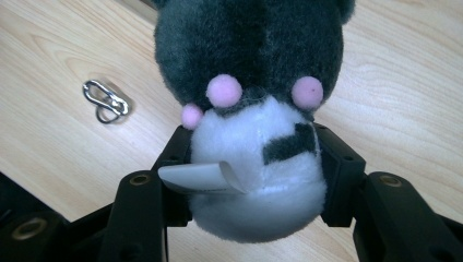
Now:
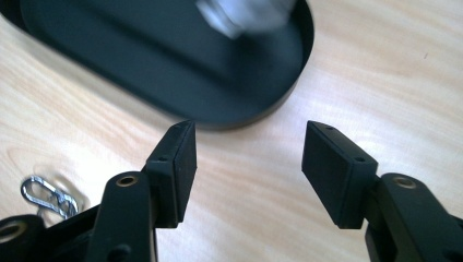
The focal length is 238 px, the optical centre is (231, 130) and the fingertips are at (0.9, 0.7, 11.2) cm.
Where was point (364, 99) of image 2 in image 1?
[376, 26]
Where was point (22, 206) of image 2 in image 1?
[82, 105]
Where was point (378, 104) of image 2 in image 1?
[388, 30]
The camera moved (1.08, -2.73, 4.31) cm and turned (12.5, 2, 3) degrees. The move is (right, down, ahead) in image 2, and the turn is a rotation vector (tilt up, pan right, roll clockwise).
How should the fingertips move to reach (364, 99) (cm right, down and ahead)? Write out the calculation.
In image 1: (376, 26)
Lens distortion: small, but the parallax is too slight for a reliable depth
Depth by eye ~ 19.8 cm
Right of the camera = (x - centre x) * depth / focal length = (364 - 231) * 19.8 / 238 = 11.1 cm
Down from the camera = (y - centre y) * depth / focal length = (99 - 130) * 19.8 / 238 = -2.6 cm
Offset = (right, down, depth) - fingertips = (11.1, -2.6, 19.8) - (0.9, 0.7, 11.2) = (10.2, -3.3, 8.6) cm
If I closed now, would that point be between the fingertips? no
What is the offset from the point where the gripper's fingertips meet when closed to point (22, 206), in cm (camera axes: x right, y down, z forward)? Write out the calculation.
In image 1: (82, 105)
Lens distortion: small
Corrected for the turn = (82, 105) rotated by (-12.5, -2, -3) degrees = (70, 165)
Disparity in x = 70 - 22 = 48 px
Pixels from centre = 70 - 231 = -161 px
Depth = (focal length * move right - pixels from centre * move ahead) / disparity = (238 * 1.08 - (-161) * 4.31) / 48 = (257.04 - (-693.91)) / 48 = 950.95 / 48 = 19.8 cm
Right of the camera = (x - centre x) * depth / focal length = (22 - 231) * 19.8 / 238 = -17.4 cm
Down from the camera = (y - centre y) * depth / focal length = (206 - 130) * 19.8 / 238 = 6.3 cm
Offset = (right, down, depth) - fingertips = (-17.4, 6.3, 19.8) - (0.9, 0.7, 11.2) = (-18.3, 5.6, 8.6) cm
If I closed now, would that point be between the fingertips? no
